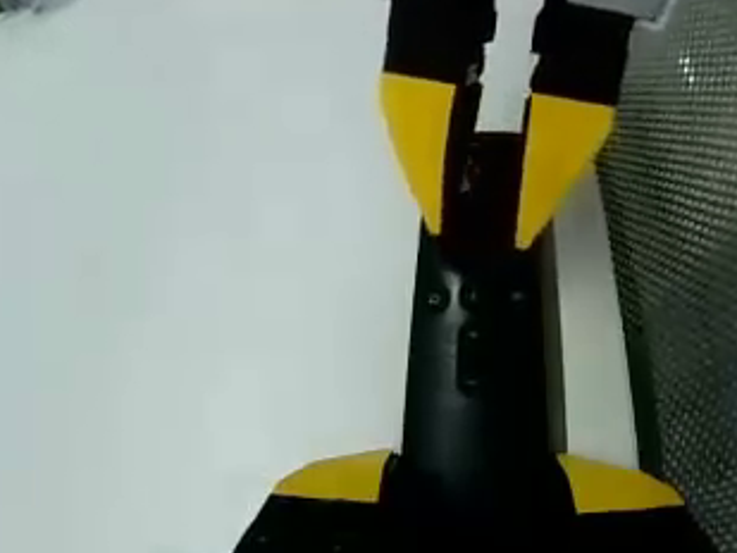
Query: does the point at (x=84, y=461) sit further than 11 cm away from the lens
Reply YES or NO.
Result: YES
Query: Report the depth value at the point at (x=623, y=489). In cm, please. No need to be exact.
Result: 8 cm
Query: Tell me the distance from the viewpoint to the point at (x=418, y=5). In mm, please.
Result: 114 mm
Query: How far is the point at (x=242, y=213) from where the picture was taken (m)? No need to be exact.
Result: 0.20 m
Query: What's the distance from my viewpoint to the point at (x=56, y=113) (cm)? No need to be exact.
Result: 27 cm
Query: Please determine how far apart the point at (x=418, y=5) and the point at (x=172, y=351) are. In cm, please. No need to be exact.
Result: 14 cm
